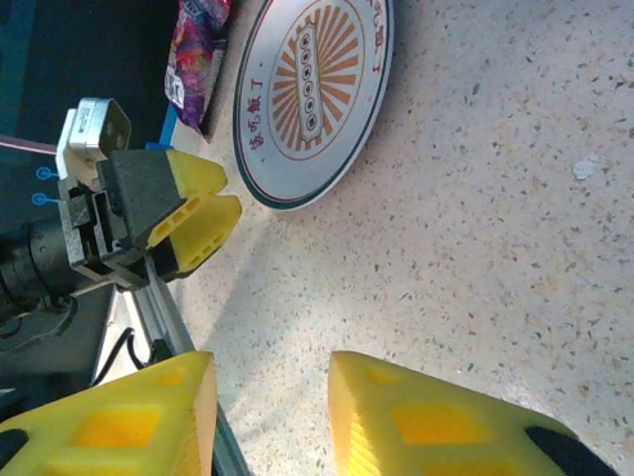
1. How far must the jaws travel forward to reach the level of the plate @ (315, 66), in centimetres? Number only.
27.5
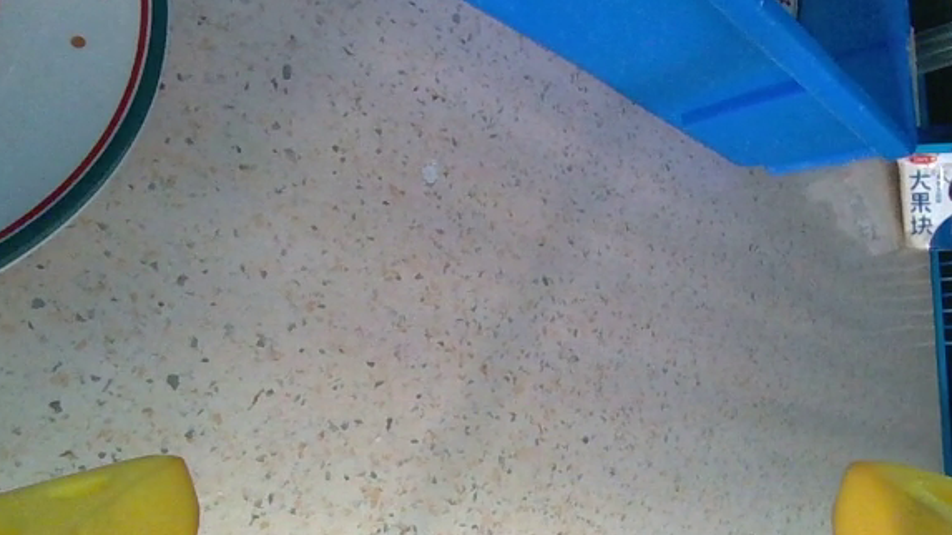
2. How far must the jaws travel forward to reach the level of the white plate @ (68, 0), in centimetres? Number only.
10.9
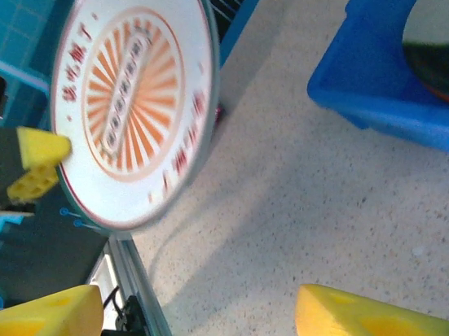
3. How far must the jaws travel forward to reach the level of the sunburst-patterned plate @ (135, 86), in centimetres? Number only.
14.7
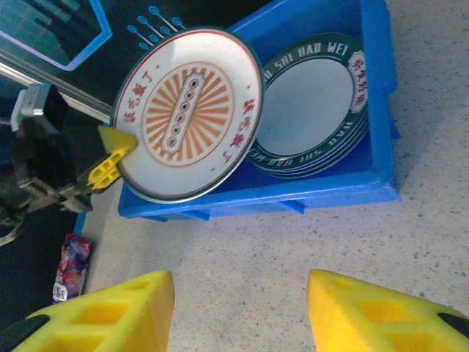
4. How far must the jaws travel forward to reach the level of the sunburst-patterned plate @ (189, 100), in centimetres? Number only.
22.8
